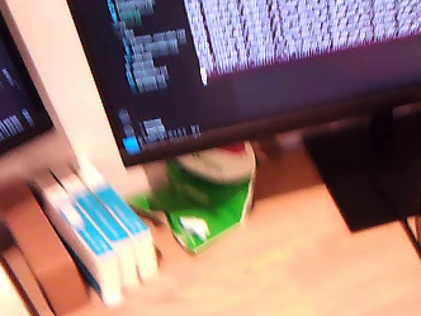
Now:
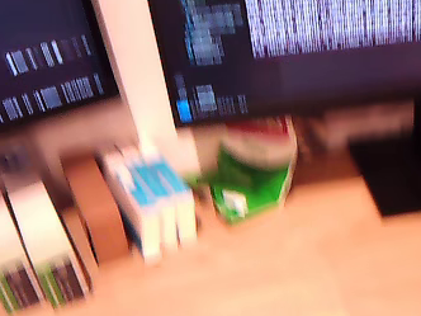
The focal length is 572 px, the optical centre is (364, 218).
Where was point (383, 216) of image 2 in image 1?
[352, 229]
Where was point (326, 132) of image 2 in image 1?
[283, 135]
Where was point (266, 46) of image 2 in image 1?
[216, 65]
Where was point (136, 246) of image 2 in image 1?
[94, 291]
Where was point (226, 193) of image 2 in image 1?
[184, 221]
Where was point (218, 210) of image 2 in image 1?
[178, 239]
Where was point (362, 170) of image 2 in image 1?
[324, 176]
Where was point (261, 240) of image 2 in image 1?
[229, 268]
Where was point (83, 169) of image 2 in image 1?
[21, 207]
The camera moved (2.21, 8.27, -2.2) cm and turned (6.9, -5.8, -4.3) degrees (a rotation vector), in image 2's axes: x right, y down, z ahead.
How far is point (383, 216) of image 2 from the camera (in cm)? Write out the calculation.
Same point in image 1: (352, 229)
Lens distortion: small
Without the rotation = (352, 229) rotated by (-6.9, 5.8, 4.3) degrees = (407, 300)
Disparity in y = 300 - 216 = 84 px
Pixels from centre = 300 - 218 = 82 px
Depth = (focal length · move down - pixels from centre · move ahead) / disparity = (572 · 8.27 - 82 · (-2.2)) / 84 = (4730.44 - (-180.4)) / 84 = 4910.84 / 84 = 58.5 cm
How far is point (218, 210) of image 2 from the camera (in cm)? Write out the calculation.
Same point in image 1: (178, 239)
Lens distortion: small
Without the rotation = (178, 239) rotated by (-6.9, 5.8, 4.3) degrees = (235, 295)
Disparity in y = 295 - 210 = 85 px
Pixels from centre = 295 - 218 = 77 px
Depth = (focal length · move down - pixels from centre · move ahead) / disparity = (572 · 8.27 - 77 · (-2.2)) / 85 = (4730.44 - (-169.4)) / 85 = 4899.84 / 85 = 57.6 cm
